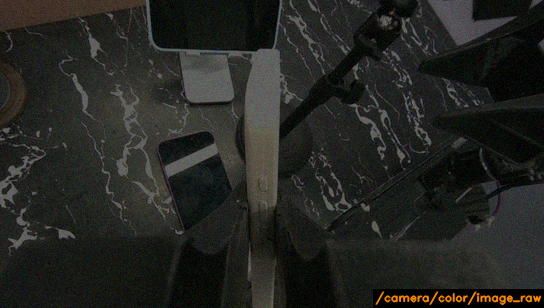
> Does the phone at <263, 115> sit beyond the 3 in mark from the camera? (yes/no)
Yes
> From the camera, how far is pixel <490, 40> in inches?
Approx. 9.3 in
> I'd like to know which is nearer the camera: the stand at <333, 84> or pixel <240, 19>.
The stand at <333, 84>
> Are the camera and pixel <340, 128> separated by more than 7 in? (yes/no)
Yes
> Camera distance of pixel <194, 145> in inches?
Approx. 13.7 in
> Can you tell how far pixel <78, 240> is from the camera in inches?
Approx. 1.3 in
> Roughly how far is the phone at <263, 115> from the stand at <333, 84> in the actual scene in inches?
Approx. 7.7 in
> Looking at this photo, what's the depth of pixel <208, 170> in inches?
Approx. 13.6 in
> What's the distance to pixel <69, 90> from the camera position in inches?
Approx. 12.7 in
